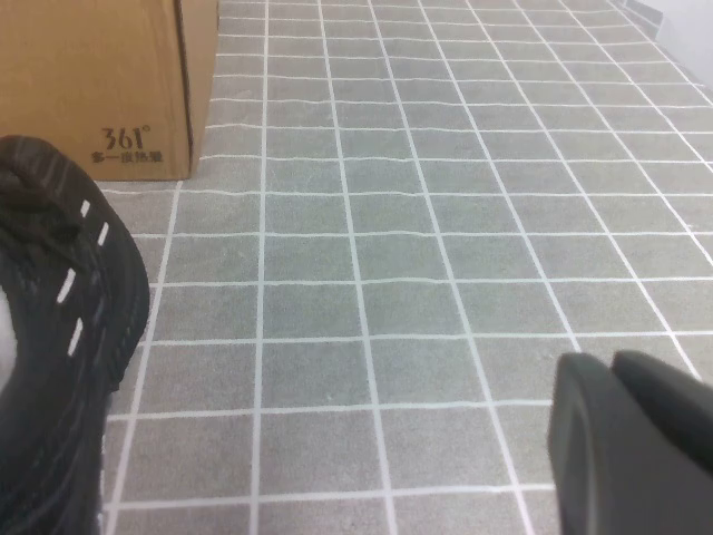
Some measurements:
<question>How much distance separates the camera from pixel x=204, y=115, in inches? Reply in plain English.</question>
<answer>The distance from the camera to pixel x=204, y=115 is 17.3 inches.</answer>
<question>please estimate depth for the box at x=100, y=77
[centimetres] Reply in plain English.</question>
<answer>The z-distance from the camera to the box at x=100, y=77 is 34.7 centimetres.</answer>
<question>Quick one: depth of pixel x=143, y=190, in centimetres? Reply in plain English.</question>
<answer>The camera is separated from pixel x=143, y=190 by 38.7 centimetres.</answer>
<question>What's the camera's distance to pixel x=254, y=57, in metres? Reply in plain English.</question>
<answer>The camera is separated from pixel x=254, y=57 by 0.535 metres.</answer>
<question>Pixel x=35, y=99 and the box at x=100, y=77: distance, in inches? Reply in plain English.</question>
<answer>Straight-line distance, pixel x=35, y=99 to the box at x=100, y=77: 1.5 inches.</answer>
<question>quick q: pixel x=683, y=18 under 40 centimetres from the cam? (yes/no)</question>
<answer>no</answer>
